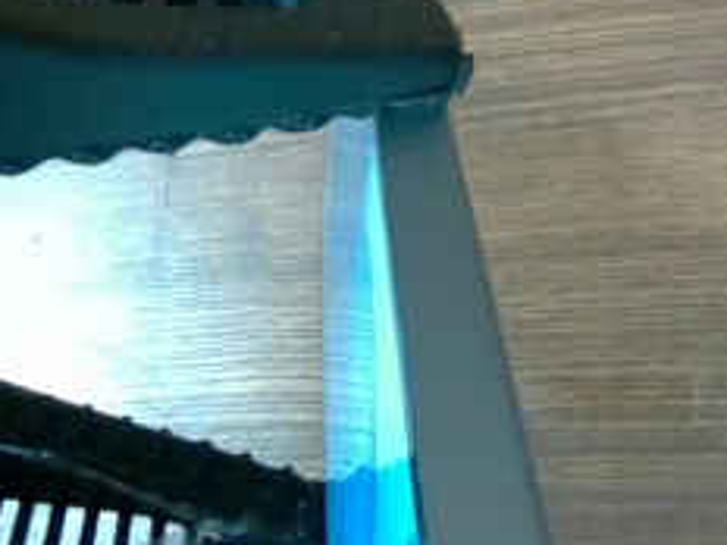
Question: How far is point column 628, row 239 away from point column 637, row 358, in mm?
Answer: About 42 millimeters.

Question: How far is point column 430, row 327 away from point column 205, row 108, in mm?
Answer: About 31 millimeters.

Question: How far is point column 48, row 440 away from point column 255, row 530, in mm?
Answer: About 36 millimeters.

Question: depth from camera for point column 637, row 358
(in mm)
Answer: About 345 millimeters.

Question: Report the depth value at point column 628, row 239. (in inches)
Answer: About 13.9 inches.

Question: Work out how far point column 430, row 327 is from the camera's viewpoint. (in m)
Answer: About 0.070 meters.

